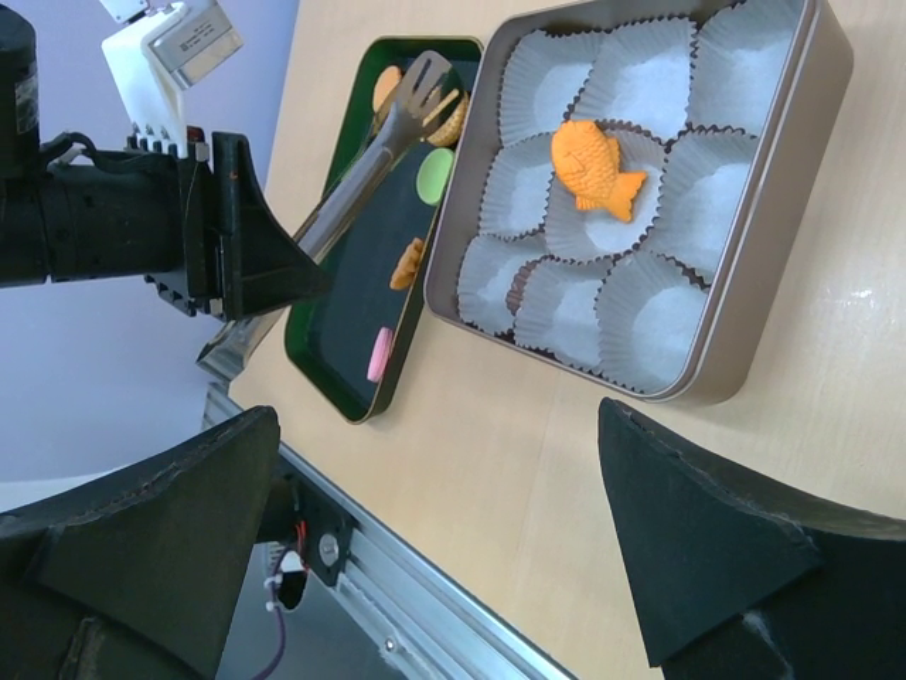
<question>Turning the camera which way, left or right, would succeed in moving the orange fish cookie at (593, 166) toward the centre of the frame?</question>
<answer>Right.</answer>
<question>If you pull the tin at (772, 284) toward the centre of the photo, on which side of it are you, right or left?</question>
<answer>Left.</answer>
